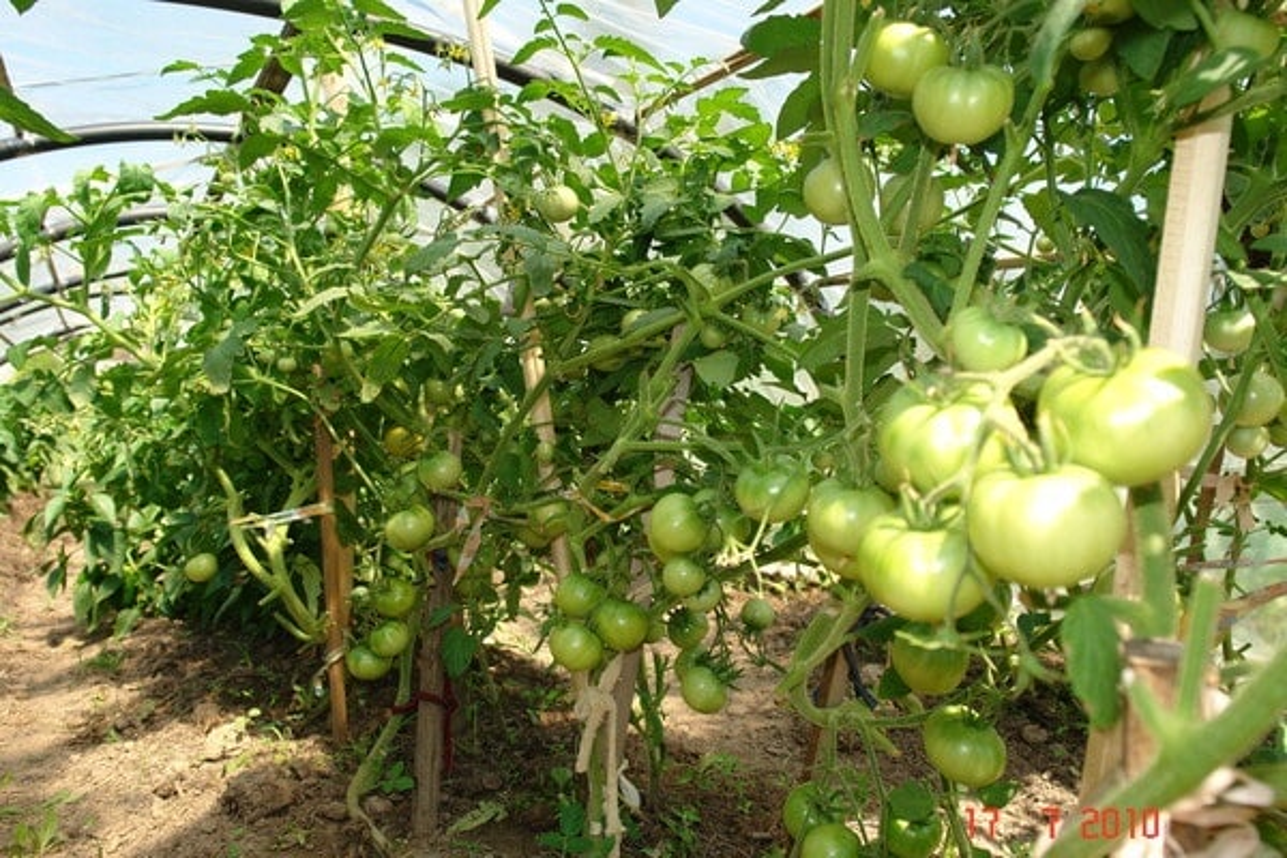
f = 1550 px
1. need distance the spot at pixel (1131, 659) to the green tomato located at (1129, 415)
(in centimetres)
~11.1 centimetres
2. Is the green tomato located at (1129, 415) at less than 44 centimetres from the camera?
no
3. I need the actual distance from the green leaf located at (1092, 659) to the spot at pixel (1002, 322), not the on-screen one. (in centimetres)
~18.6 centimetres
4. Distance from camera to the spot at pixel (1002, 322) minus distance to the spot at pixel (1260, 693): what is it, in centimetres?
~14.0 centimetres
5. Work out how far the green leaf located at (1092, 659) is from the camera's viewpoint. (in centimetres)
~71.1 centimetres
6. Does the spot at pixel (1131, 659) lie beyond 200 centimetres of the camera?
no
